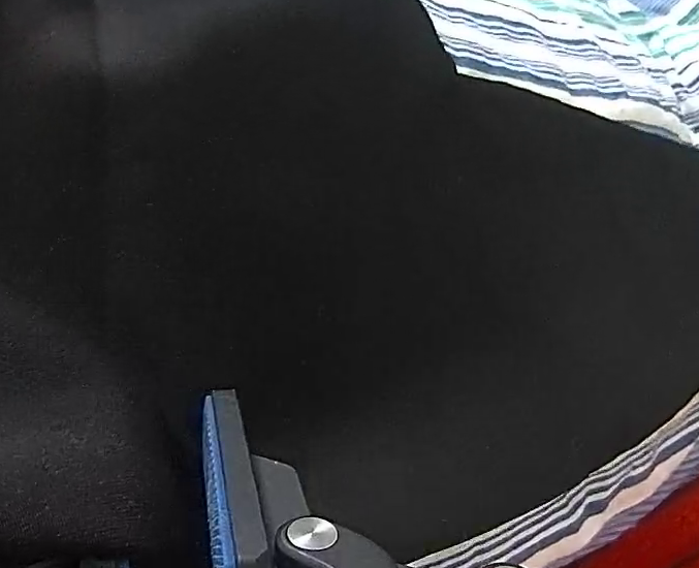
The spot at [368, 502] has a depth from the camera of 15.5 cm.
The scene depth at the spot at [659, 232] is 30.5 cm.
From the viewpoint of this photo, the spot at [591, 277] is 25.4 cm away.
The Euclidean distance from the spot at [380, 442] to the spot at [474, 333] measures 5.3 cm.
distance from the spot at [52, 182] to the spot at [659, 232] is roughly 29.0 cm
